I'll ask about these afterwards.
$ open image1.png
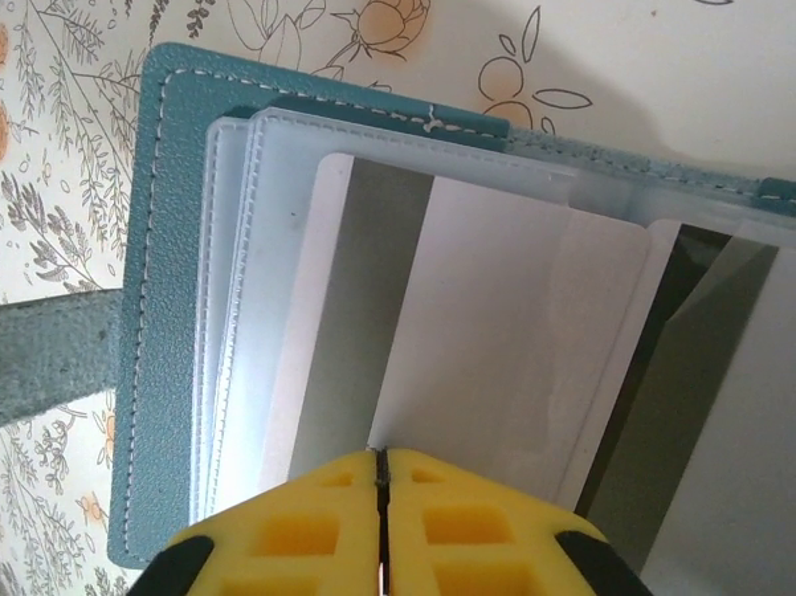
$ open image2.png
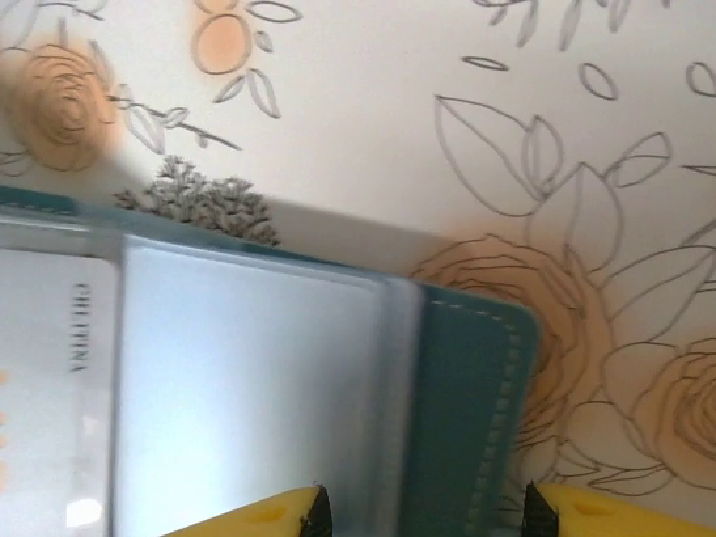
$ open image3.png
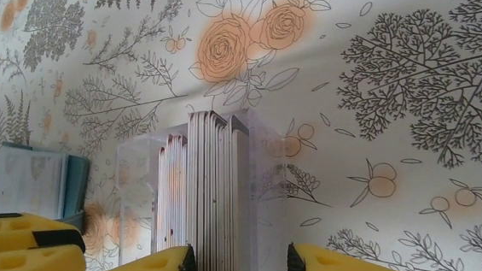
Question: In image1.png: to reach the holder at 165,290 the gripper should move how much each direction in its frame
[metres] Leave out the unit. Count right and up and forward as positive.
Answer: [-0.036, 0.033, 0.008]

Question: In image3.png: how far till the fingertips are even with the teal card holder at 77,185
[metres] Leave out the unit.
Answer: 0.157

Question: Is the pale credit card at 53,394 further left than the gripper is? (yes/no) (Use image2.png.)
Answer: Yes.

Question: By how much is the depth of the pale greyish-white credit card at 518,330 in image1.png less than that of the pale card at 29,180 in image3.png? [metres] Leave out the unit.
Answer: 0.218

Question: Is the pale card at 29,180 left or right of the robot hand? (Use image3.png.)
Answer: left

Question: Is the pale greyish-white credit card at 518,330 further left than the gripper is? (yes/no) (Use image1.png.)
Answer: No.

